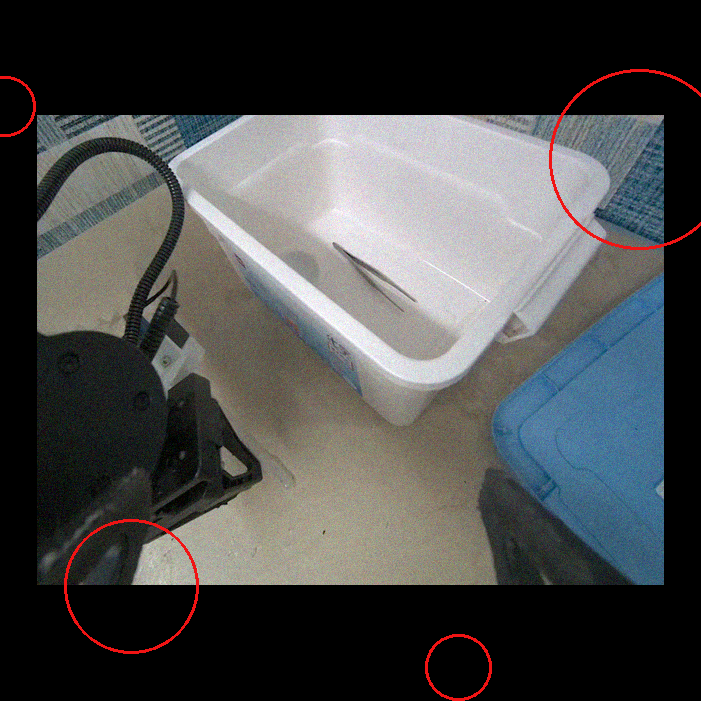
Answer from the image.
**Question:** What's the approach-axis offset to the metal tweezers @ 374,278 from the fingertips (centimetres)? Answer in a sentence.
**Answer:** Along where the gripper points, the separation between its tips and the metal tweezers @ 374,278 is 34.0 centimeters.

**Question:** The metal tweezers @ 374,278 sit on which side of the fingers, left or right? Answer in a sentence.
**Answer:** From the hand's current position, the metal tweezers @ 374,278 are to the right.

